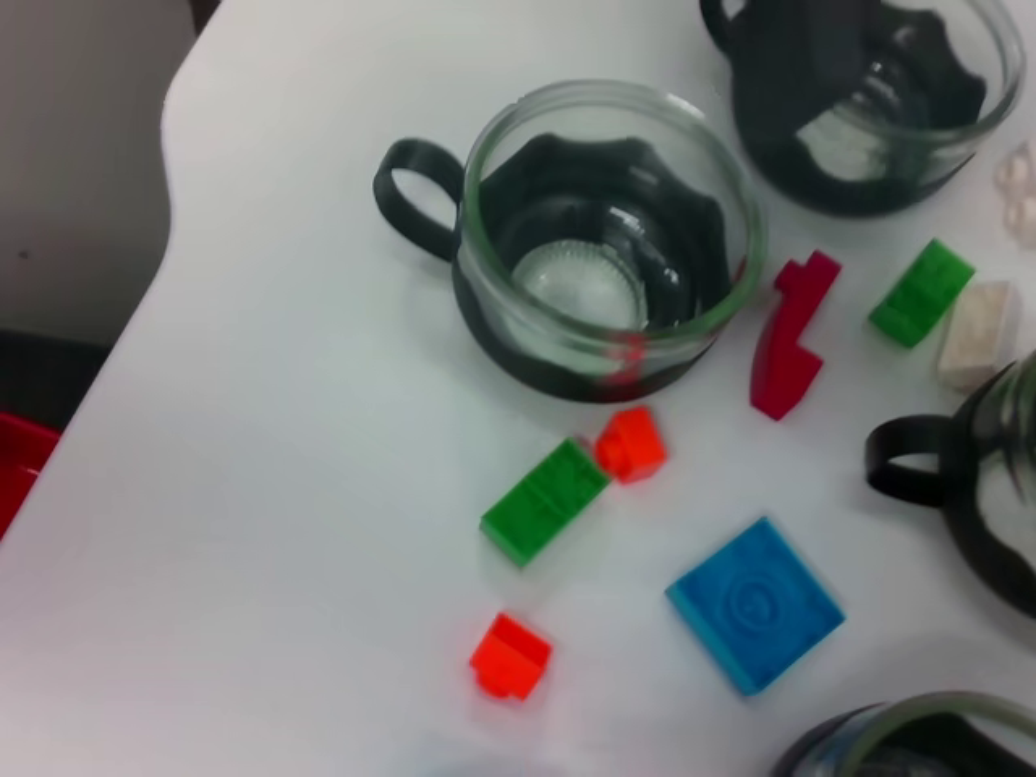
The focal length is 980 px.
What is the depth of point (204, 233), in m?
0.271
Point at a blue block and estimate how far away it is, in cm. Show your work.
Pixel: (753, 604)
Endpoints: (704, 647), (805, 568)
Size in pixels = √((805 - 704)² + (647 - 568)²) = 128 px
Real size ≈ 3.4 cm
Distance from the camera = focal length × real size / size in pixels = 980 × 3.4 / 128 = 26.0 cm
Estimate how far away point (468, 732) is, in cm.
23.0
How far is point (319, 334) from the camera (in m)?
0.264
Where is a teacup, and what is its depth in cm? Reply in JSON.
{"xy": [607, 261], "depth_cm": 28.3}
